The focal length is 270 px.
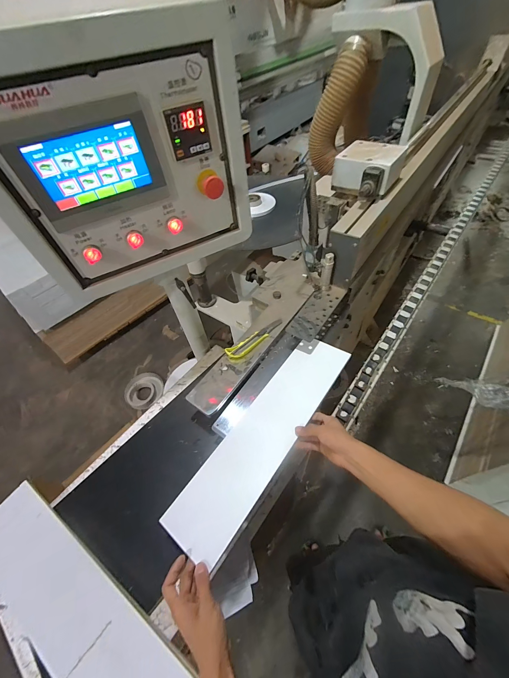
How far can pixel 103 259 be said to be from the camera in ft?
1.656

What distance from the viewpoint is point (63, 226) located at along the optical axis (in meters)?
0.439

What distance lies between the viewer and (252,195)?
125.7 centimetres

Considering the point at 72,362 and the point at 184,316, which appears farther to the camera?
the point at 72,362

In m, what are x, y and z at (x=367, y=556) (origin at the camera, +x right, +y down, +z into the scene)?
(0.195, 0.377, 0.461)

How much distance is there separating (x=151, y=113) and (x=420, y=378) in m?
1.734

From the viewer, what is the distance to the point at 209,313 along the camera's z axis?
4.293 ft

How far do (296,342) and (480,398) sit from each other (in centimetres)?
73.4

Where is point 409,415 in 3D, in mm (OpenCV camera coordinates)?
(854, 425, 1474)

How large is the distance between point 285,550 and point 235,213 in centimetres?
136.8

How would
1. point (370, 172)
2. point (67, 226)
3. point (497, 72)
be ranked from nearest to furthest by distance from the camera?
point (67, 226) → point (370, 172) → point (497, 72)

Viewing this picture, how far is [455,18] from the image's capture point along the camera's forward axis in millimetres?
1392

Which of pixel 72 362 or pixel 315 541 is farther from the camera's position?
pixel 72 362

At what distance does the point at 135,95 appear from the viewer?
0.377m

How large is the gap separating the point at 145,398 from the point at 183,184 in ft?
4.978

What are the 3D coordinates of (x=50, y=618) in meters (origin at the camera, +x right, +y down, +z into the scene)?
(-0.411, 0.562, 0.536)

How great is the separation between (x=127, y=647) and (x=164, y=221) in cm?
78.1

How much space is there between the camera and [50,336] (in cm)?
165.4

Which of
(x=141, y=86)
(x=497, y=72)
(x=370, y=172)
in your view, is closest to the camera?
(x=141, y=86)

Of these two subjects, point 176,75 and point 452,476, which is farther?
point 452,476

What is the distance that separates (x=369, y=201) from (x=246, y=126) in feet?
7.209

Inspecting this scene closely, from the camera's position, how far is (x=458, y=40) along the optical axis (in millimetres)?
1439

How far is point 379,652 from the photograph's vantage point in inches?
10.29
